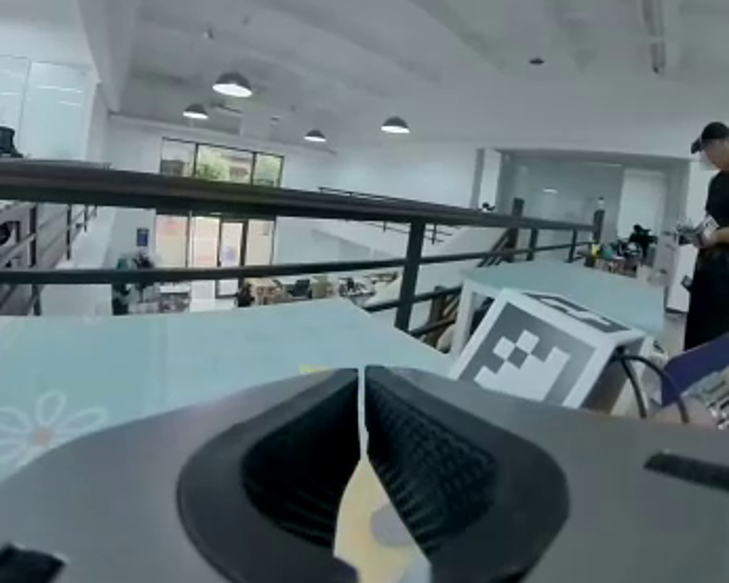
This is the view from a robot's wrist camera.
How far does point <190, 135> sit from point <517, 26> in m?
6.05 meters
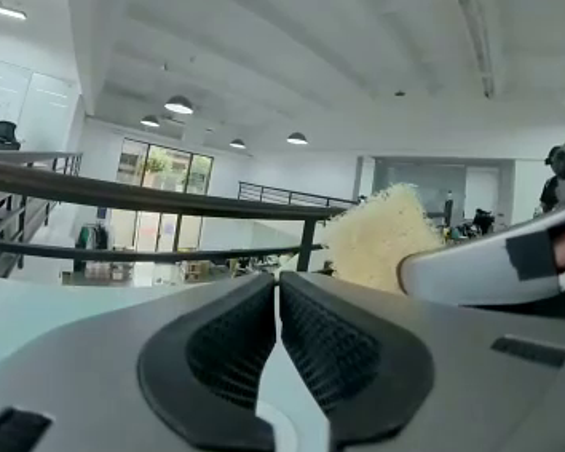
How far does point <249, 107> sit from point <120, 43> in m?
3.72 meters
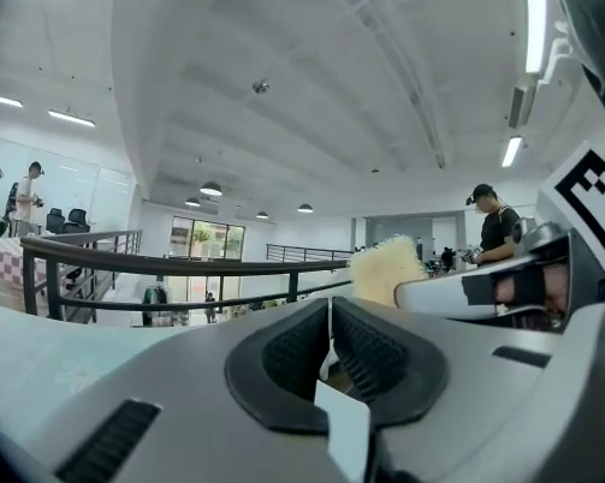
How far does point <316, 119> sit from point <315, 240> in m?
4.31 meters
